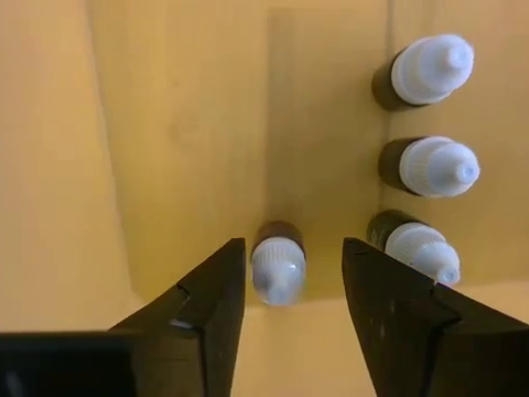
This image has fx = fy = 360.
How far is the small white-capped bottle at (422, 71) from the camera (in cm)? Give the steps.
Actual span ~ 1.7 cm
Opposite edges: (407, 48), (441, 99)
Span in pixels = sqrt((441 - 407)**2 + (99 - 48)**2) = 61 px
Depth = focal length * actual span / span in pixels = 360 * 1.7 / 61 = 10.0 cm
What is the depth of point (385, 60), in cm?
13.3
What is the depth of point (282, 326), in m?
0.148
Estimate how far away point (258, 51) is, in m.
0.134
